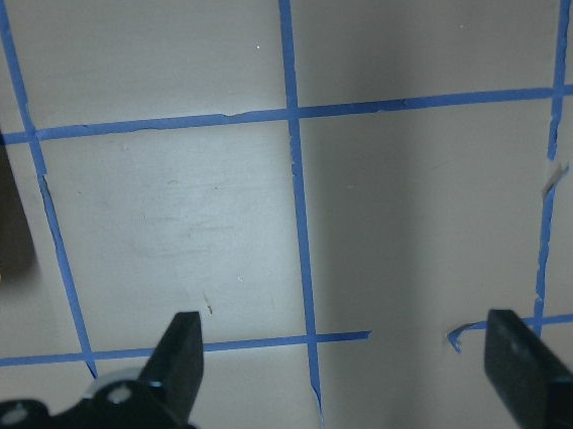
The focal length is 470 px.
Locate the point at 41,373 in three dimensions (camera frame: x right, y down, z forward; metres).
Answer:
(-0.267, 0.173, 0.530)

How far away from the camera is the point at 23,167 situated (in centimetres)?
45.4

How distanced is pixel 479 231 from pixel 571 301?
0.132 metres

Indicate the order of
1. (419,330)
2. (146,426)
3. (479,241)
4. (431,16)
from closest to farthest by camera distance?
(146,426)
(431,16)
(479,241)
(419,330)

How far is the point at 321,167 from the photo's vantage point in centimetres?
44.3

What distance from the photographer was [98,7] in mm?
405

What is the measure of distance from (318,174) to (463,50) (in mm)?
169

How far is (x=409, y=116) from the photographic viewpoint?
1.392ft

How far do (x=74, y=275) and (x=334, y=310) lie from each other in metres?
0.268

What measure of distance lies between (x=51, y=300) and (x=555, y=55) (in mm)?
539

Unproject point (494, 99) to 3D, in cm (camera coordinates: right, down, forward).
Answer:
(18.8, -10.4, 41.6)

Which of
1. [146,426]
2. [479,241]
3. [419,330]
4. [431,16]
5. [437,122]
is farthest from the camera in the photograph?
[419,330]

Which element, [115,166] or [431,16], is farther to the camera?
[115,166]

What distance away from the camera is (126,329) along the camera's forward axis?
509 mm

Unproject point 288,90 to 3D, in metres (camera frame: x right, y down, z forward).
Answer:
(0.001, -0.112, 0.422)

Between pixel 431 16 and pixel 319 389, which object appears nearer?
pixel 431 16

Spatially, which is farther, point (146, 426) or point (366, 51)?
point (366, 51)

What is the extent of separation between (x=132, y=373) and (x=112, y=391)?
1.478ft

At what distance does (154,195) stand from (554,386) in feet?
1.328

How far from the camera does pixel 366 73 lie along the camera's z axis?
413 millimetres

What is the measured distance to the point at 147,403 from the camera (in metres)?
0.098

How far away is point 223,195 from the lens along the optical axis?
0.456m

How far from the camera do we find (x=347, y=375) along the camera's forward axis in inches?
20.42
